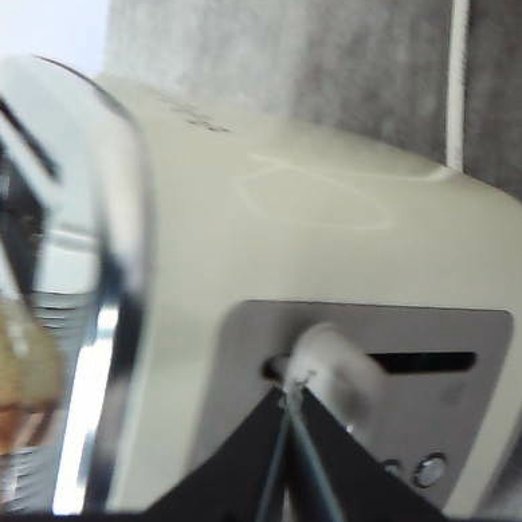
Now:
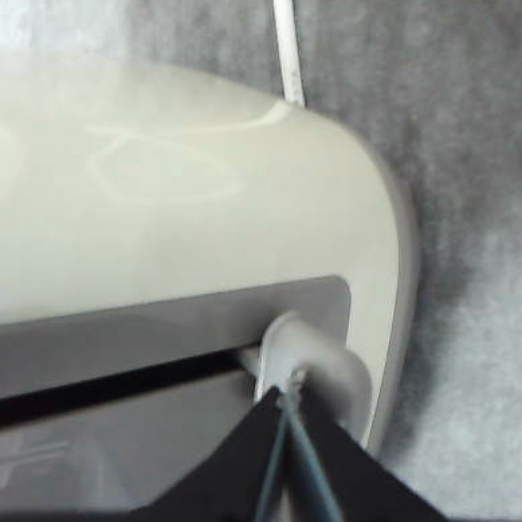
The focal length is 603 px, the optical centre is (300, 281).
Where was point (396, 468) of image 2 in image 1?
[512, 495]
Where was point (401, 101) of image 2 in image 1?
out of view
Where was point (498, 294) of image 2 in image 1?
out of view
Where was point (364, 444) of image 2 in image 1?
[492, 463]
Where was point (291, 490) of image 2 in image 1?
on the gripper
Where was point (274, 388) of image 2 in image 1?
on the gripper
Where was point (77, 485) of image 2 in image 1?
hidden
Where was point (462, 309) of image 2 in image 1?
out of view
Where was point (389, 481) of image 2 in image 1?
on the gripper
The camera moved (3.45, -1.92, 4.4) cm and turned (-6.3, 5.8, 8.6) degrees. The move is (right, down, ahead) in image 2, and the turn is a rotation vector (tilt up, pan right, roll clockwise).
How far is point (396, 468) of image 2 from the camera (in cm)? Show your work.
In image 1: (512, 495)
Lens distortion: small
With the camera's turn undone = (512, 495) rotated by (6.3, -5.8, -8.6) degrees = (463, 390)
Shift in y = 390 - 468 = -78 px
Pixels from centre = 390 - 281 = 109 px
Depth = (focal length × move down - pixels from centre × move ahead) / shift = (603 × (-1.92) - 109 × 4.4) / (-78) = (-1157.76 - 479.6) / (-78) = -1637.36 / (-78) = 21.0 cm
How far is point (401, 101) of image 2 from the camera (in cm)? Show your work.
In image 1: out of view, so can't triangulate
Depth ≈ 18.3 cm
